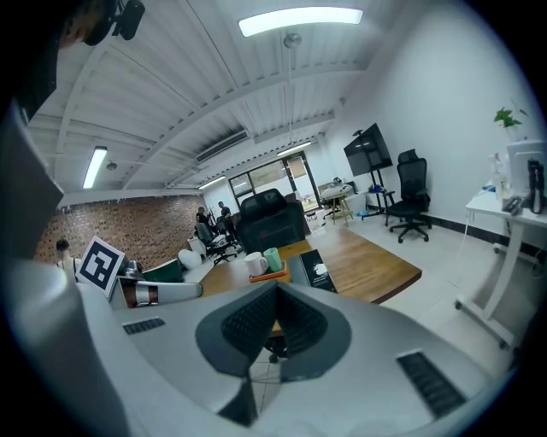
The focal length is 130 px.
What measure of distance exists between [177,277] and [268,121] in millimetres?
4108

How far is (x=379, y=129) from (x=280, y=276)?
2.59 meters

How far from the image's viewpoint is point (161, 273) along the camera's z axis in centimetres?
211.0

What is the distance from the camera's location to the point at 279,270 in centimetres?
53.5

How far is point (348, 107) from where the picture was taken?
200.0 centimetres

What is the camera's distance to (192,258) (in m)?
3.06

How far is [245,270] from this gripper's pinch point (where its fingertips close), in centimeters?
65.1

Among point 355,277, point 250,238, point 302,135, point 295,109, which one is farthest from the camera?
point 302,135

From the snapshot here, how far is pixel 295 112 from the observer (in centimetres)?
242.0

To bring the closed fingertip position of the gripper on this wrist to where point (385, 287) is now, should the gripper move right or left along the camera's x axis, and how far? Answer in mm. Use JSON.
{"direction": "right", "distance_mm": 297}

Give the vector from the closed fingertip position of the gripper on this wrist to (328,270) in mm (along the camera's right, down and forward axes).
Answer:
(201, 147, 325)

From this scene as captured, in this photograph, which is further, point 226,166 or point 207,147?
point 226,166

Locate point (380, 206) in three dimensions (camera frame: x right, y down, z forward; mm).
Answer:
(1993, -195, 2044)

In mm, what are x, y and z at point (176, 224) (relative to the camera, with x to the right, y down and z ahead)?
(-3054, 237, 3414)

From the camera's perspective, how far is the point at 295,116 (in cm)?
258.7

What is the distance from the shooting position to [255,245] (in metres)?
0.91

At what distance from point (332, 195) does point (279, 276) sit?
7.548 feet

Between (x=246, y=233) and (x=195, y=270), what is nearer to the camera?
(x=246, y=233)

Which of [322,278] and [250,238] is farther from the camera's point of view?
[250,238]

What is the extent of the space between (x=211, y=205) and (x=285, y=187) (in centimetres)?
257.1

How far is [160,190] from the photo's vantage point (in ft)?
9.62

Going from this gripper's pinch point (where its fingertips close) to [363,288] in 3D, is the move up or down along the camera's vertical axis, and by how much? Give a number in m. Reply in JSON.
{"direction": "down", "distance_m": 0.146}

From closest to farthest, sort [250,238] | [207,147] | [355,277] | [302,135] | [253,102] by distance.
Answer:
[355,277] < [250,238] < [253,102] < [207,147] < [302,135]

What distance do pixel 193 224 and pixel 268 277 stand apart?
4.56 m

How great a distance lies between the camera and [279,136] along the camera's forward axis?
10.215ft

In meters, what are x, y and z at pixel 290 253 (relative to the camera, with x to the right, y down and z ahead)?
(0.081, 0.207, 0.691)

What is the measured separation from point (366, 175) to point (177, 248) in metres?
5.26
